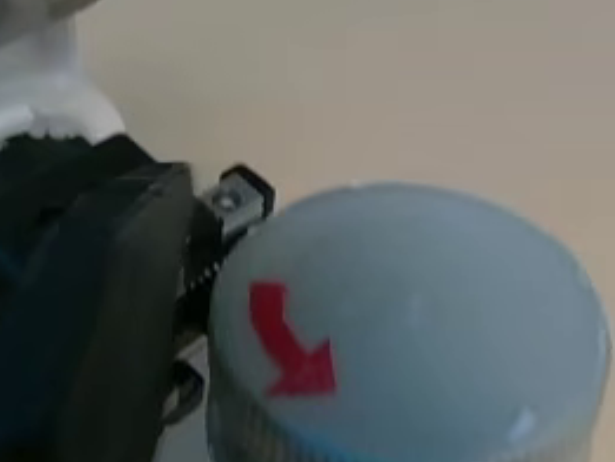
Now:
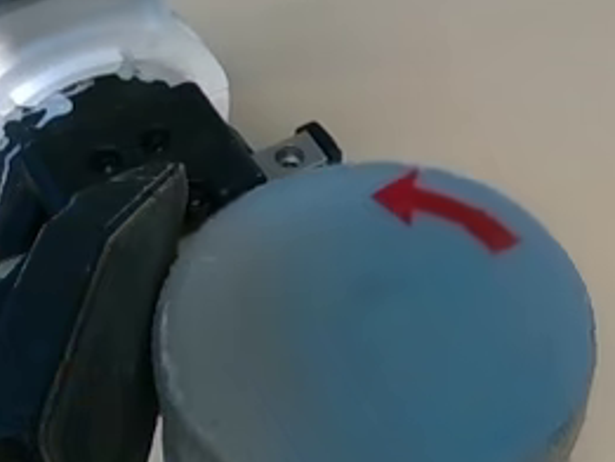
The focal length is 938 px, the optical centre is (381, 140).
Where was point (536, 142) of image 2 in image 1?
hidden
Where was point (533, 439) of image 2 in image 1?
moved
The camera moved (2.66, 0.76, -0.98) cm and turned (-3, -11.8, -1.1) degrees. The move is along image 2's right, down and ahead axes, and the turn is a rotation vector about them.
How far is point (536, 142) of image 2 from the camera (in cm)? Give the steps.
Same point in image 1: hidden, so can't triangulate
Depth by eye ≈ 43.3 cm
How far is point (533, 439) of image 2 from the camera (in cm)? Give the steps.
Same point in image 1: it moved, so can't triangulate
Depth by eye ≈ 10.2 cm
